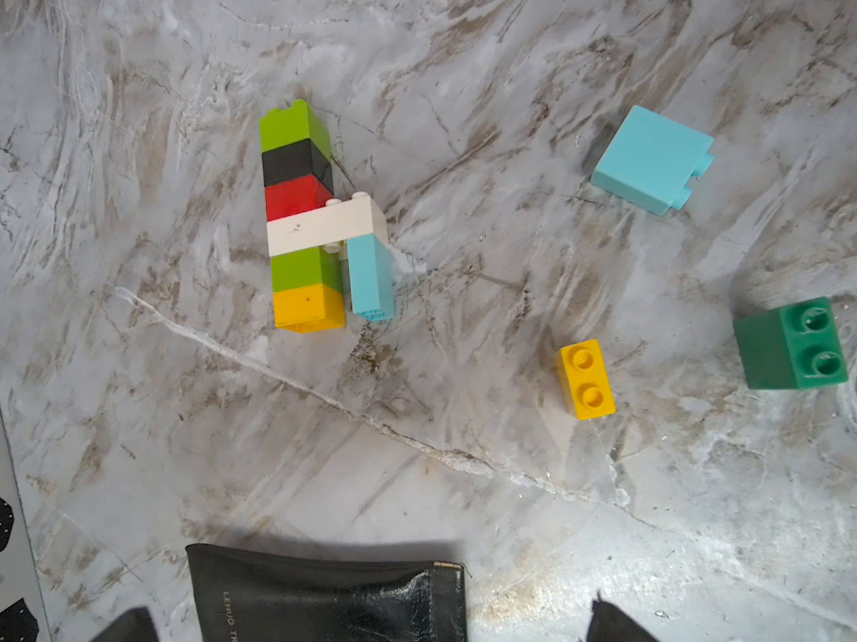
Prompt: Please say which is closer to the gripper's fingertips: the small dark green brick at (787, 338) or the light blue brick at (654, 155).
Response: small dark green brick

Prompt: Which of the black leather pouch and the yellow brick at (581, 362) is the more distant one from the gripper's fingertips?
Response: black leather pouch

